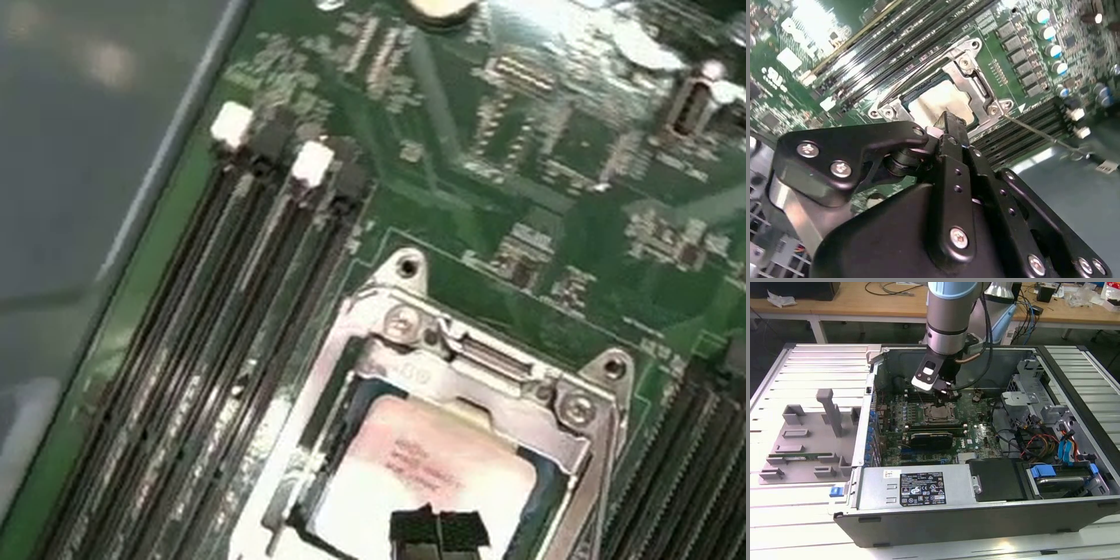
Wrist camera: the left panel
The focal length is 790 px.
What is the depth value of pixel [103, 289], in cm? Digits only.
19.8
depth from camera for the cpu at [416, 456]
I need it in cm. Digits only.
19.2
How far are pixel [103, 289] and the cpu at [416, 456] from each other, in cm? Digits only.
8.7
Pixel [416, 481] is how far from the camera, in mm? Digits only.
192
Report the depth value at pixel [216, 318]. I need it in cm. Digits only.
19.9
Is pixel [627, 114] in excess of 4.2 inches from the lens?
Yes
